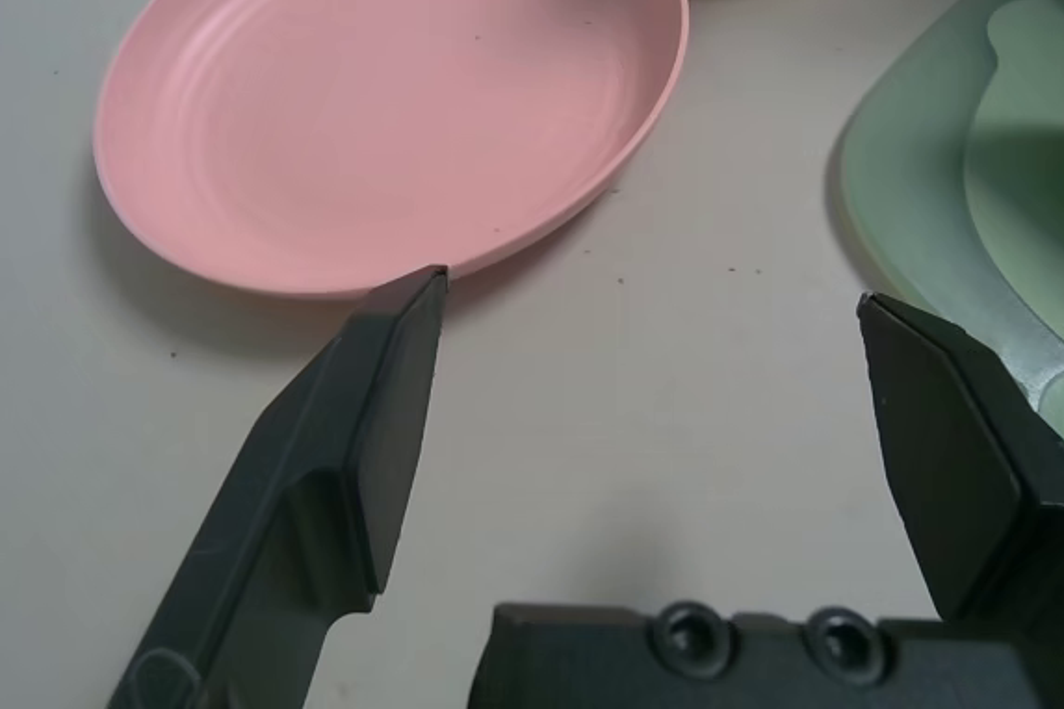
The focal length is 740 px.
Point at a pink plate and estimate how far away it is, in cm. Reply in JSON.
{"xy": [411, 67], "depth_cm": 26.9}
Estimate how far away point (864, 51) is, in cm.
25.1
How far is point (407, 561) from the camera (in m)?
0.185
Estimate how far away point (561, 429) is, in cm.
19.7
